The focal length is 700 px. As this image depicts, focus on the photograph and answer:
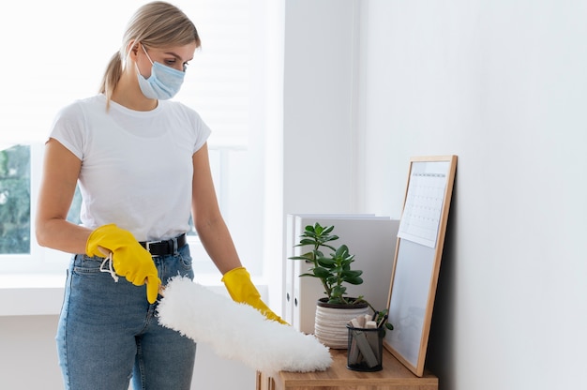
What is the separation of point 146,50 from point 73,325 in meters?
0.64

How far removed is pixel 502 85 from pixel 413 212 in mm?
448

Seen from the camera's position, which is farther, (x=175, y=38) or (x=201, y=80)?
(x=201, y=80)

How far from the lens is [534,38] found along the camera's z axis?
1.10m

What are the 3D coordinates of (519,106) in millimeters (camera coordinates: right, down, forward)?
(373, -146, 1151)

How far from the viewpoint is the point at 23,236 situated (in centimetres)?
303

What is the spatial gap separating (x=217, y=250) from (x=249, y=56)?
1.41 metres

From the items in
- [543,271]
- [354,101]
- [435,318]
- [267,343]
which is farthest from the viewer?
[354,101]

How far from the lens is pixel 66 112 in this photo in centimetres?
153

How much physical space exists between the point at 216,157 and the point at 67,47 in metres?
0.76

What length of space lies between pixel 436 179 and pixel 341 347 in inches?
16.8

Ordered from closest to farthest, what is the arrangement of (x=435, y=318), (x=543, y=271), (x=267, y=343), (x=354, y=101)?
1. (x=543, y=271)
2. (x=267, y=343)
3. (x=435, y=318)
4. (x=354, y=101)

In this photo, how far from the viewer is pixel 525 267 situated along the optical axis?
1.12m

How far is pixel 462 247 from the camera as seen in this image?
1.40 m

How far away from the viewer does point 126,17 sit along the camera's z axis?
9.40ft

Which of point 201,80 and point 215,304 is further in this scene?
point 201,80

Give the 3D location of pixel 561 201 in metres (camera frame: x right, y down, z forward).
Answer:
(0.39, 0.01, 1.01)

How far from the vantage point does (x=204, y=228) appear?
176 cm

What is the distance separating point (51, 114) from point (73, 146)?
1438 mm

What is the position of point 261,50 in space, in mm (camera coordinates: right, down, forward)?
(-138, -619, 2975)

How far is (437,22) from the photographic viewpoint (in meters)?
1.57

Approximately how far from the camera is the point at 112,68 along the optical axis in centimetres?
163

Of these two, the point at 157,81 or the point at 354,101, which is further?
the point at 354,101
